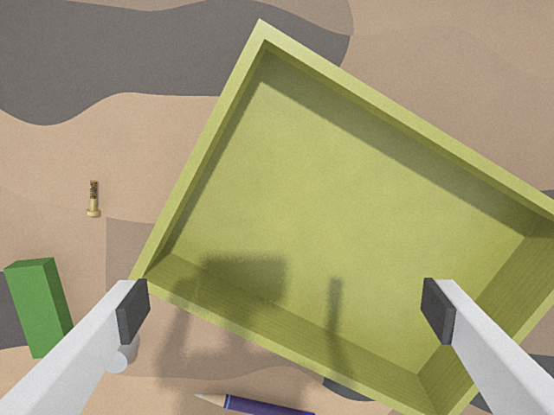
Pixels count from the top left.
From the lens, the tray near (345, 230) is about 24.1 centimeters away.
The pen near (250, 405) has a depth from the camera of 27.3 centimeters.
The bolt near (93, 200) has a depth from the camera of 23.2 centimeters.
